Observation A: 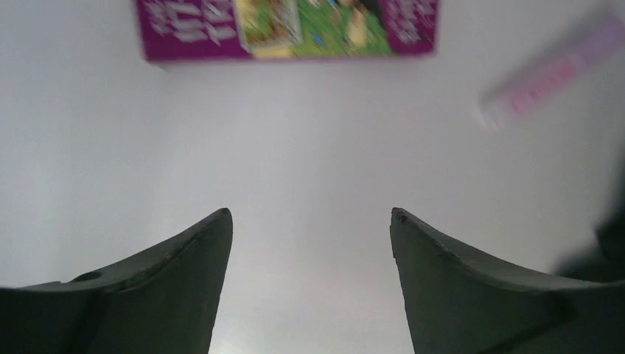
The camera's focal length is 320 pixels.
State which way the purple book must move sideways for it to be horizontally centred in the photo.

right

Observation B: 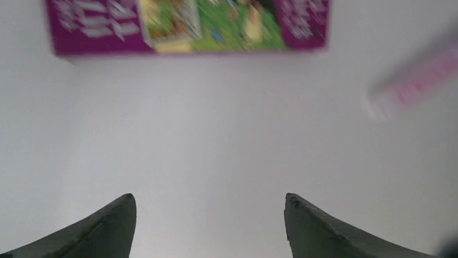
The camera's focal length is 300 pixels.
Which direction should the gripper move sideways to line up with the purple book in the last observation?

left

